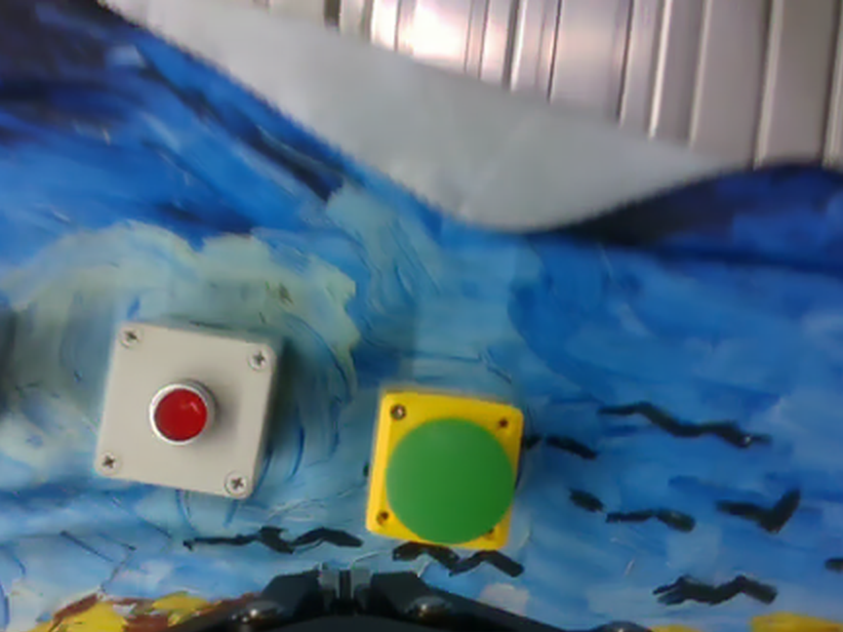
**Question:** Is the breadth of the small green button located at column 447, row 471 smaller than 2.6cm?
**Answer:** nope

